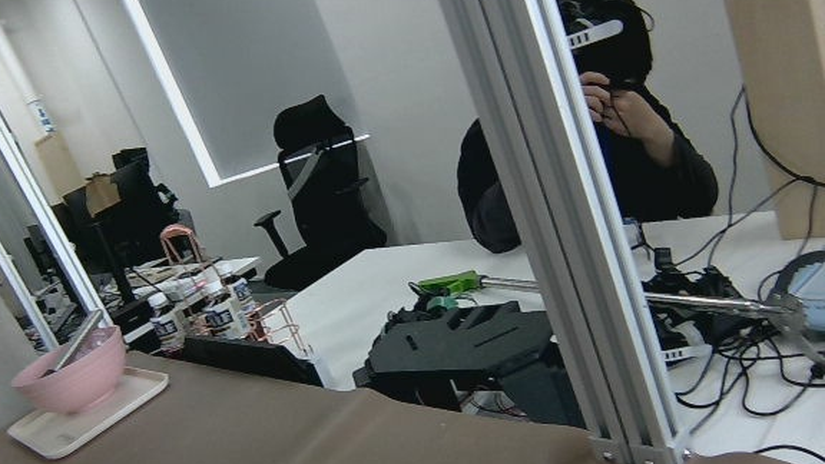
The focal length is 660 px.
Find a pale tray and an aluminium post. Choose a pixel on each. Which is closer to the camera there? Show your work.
Pale tray: at (96, 414), depth ≈ 111.4 cm
Aluminium post: at (546, 208), depth ≈ 44.0 cm
Compare the depths: 44.0 < 111.4
Closer: aluminium post
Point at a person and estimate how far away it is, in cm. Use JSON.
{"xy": [643, 163], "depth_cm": 138.1}
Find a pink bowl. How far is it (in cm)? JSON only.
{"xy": [66, 368], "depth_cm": 110.1}
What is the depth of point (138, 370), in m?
1.214
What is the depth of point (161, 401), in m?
1.056
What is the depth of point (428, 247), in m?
1.612
